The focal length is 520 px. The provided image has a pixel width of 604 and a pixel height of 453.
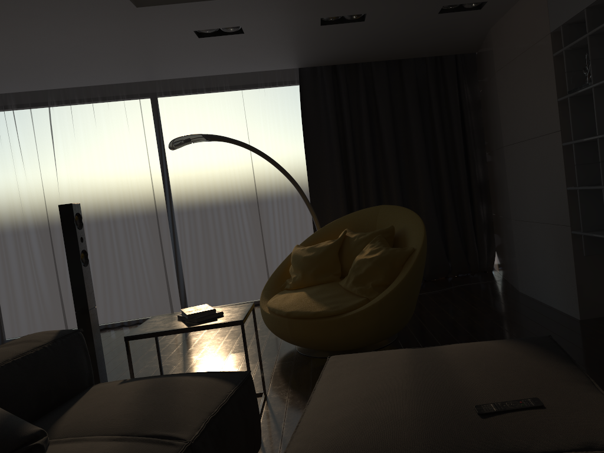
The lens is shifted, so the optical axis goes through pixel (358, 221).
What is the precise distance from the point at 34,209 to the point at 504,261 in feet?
16.5

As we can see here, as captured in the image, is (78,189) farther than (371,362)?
Yes

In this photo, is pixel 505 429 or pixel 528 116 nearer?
pixel 505 429

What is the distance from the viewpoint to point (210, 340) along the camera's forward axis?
15.1ft

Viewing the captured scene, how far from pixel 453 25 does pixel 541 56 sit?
101 centimetres

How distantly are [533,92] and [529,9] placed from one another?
62cm

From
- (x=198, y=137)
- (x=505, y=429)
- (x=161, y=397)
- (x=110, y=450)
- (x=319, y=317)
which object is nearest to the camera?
(x=505, y=429)

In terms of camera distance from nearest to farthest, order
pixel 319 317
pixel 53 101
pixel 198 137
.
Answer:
pixel 319 317, pixel 198 137, pixel 53 101

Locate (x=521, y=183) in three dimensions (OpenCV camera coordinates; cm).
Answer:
(144, -33, 458)

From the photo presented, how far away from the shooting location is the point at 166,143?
18.5 ft

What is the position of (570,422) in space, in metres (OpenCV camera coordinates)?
(0.61, 0.58, 1.50)

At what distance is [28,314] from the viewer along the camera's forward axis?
5.53 meters

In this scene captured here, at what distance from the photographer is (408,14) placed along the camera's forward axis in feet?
13.6

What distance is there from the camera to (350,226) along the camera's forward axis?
452cm

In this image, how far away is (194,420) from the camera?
1.87 m

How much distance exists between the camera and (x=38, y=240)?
5.52m

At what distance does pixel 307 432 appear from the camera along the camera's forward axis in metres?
1.67

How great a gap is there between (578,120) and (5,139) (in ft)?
18.1

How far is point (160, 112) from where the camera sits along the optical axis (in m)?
5.62

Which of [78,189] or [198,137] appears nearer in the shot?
[198,137]

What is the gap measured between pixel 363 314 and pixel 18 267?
4.22m

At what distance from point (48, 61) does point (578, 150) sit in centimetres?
415

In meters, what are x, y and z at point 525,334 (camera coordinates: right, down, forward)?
(1.18, 0.80, 3.66)
